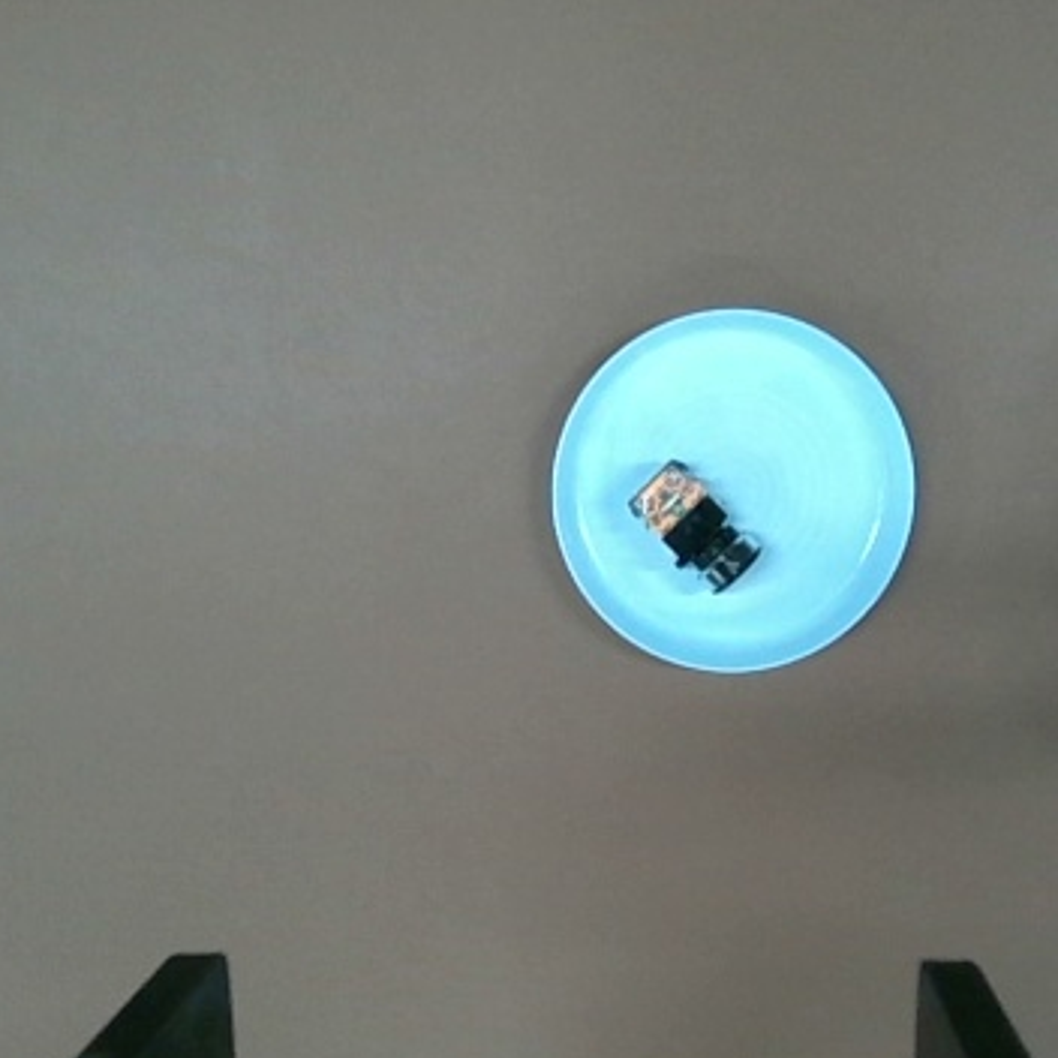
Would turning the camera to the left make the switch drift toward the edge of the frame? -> yes
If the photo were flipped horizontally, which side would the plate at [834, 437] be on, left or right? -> left
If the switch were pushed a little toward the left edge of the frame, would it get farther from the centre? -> no
